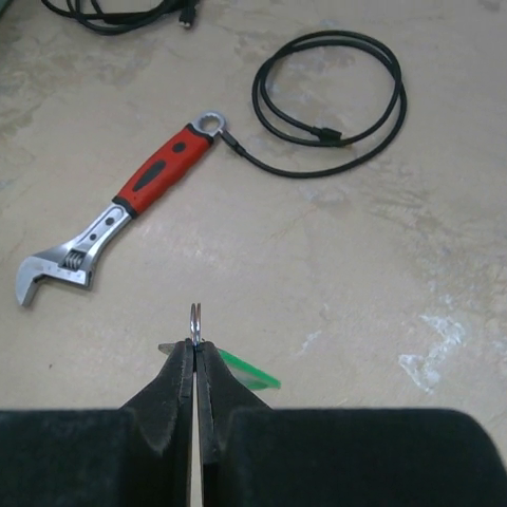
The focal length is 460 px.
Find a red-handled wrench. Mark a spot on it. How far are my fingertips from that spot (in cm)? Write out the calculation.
Where the fingertips would meet: at (195, 341), depth: about 14.8 cm
Red-handled wrench: at (63, 263), depth: about 40.4 cm
Ahead = object depth - fingertip depth = 40.4 - 14.8 = 25.6 cm
Right of the fingertips: about -12.0 cm
Down from the fingertips: about -2.3 cm
Total distance = sqrt(ahead^2 + right^2 + down^2) = sqrt(25.6^2 + (-12.0)^2 + (-2.3)^2) = 28.4 cm
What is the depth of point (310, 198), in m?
0.41
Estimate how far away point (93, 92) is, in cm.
50.2
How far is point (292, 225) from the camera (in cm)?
39.8
